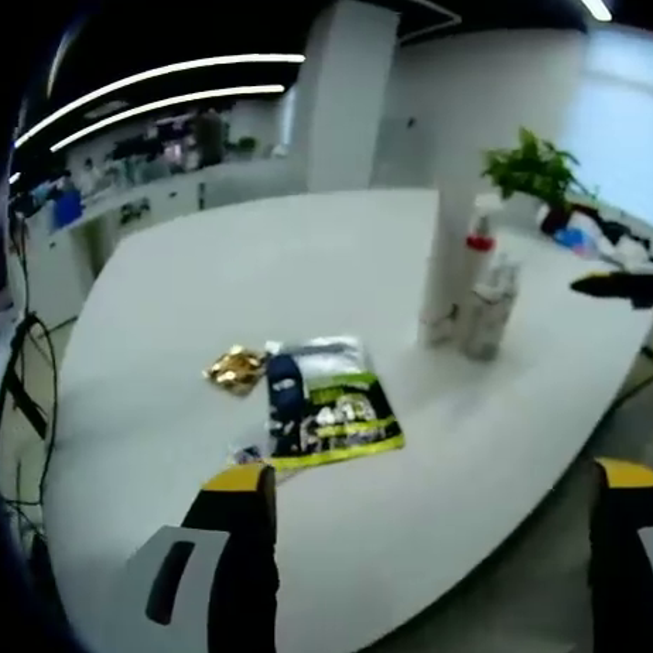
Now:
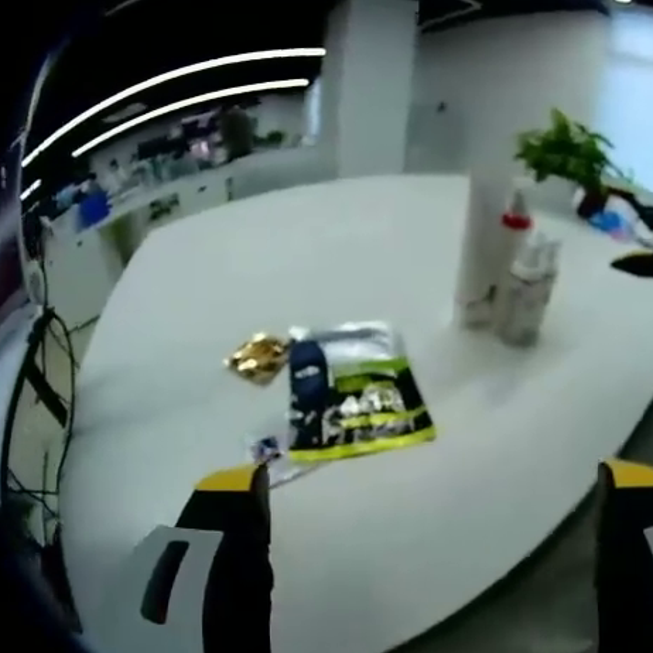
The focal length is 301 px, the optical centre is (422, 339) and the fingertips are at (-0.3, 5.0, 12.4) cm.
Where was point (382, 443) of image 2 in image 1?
[356, 450]
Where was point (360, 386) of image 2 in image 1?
[334, 398]
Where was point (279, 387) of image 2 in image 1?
[257, 399]
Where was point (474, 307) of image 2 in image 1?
[438, 326]
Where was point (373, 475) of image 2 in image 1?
[349, 480]
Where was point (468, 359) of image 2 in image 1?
[433, 377]
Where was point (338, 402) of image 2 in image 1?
[314, 412]
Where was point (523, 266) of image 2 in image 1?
[485, 286]
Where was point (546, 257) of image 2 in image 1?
[506, 279]
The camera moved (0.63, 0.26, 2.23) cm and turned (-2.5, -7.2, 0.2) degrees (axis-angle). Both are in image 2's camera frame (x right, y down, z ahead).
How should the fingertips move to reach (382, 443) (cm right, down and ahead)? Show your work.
In image 1: (356, 450)
Lens distortion: too large to triangulate
Depth: about 22.0 cm
Right of the camera: about -3.1 cm
Down from the camera: about 8.0 cm
From the fingertips = (right, down, depth) - fingertips = (-3.1, 8.0, 22.0) - (-0.3, 5.0, 12.4) = (-2.8, 3.0, 9.6) cm
Would the fingertips close on that exact spot? no
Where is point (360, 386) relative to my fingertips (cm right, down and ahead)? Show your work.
In image 1: (334, 398)
Lens distortion: too large to triangulate
Depth: about 25.9 cm
Right of the camera: about -5.5 cm
Down from the camera: about 4.2 cm
From the fingertips = (right, down, depth) - fingertips = (-5.5, 4.2, 25.9) - (-0.3, 5.0, 12.4) = (-5.2, -0.8, 13.5) cm
Would the fingertips close on that exact spot? no
